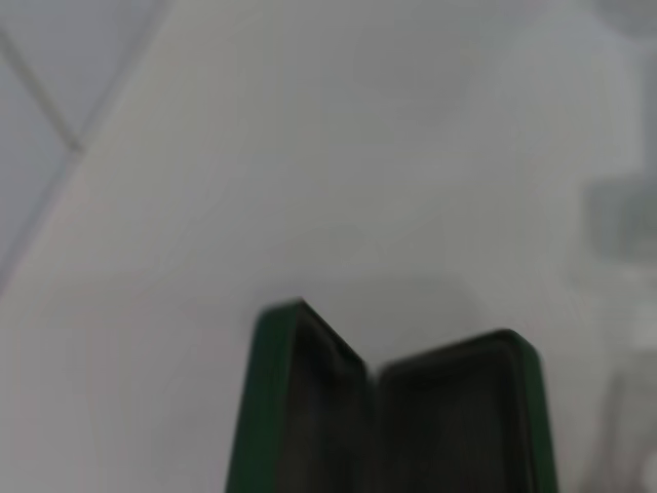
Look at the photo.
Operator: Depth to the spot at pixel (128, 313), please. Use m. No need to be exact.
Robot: about 0.31 meters
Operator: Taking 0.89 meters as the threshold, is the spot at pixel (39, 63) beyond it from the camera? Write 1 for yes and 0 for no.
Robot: 0
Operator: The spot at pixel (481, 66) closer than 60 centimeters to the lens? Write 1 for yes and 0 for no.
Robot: 1
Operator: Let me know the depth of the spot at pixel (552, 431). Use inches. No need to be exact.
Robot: about 9 inches
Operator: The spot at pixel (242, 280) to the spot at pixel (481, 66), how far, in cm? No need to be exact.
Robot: about 19 centimeters
